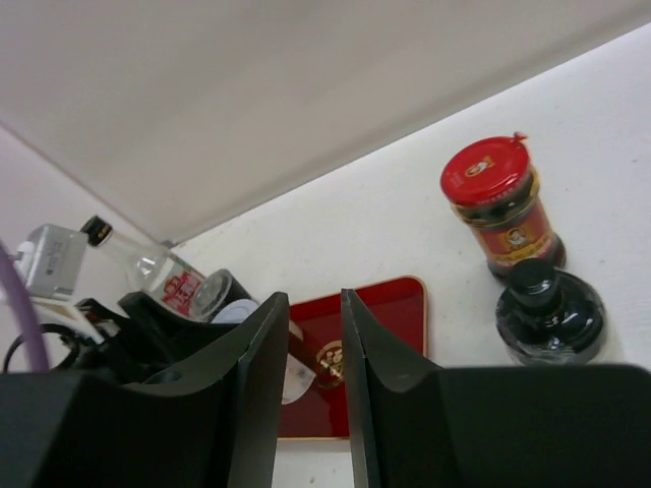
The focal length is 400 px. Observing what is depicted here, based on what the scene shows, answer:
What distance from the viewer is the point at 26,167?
808mm

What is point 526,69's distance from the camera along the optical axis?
0.560 meters

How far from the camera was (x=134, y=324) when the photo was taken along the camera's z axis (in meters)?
0.253

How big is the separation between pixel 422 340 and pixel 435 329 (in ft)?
0.055

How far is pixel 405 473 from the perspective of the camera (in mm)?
51

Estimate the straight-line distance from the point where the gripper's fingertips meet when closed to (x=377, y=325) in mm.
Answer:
48

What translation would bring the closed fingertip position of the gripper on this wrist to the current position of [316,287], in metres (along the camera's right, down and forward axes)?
(-0.009, 0.034, 0.393)

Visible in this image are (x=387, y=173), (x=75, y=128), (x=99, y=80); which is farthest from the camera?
(x=75, y=128)

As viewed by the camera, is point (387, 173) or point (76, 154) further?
point (76, 154)

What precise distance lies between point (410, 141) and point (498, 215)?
0.360m

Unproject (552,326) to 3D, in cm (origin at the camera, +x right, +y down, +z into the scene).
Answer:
(12.5, 4.4, 21.9)

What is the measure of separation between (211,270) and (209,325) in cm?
50.2

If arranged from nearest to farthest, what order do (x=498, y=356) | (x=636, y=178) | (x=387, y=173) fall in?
(x=498, y=356) → (x=636, y=178) → (x=387, y=173)

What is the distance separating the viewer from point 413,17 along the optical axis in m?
0.531

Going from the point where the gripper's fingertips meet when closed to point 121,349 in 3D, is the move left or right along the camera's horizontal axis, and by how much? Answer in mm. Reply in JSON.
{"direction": "left", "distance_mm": 120}

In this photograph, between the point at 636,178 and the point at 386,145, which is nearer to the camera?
the point at 636,178

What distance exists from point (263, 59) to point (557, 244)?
1.598ft

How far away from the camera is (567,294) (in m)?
0.223

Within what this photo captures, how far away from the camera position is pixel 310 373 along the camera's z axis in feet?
1.250

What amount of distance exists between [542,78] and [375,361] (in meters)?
0.581

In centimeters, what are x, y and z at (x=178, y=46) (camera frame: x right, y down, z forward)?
(-22.7, -30.8, 60.6)

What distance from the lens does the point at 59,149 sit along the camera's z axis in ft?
2.681

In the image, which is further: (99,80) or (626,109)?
(99,80)

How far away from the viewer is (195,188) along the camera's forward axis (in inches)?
33.42

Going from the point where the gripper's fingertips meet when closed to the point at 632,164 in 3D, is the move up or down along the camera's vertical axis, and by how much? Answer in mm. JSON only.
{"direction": "up", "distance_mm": 99}

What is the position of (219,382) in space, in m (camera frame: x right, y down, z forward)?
(-0.018, 0.023, 0.067)

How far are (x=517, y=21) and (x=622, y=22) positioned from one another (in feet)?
0.409
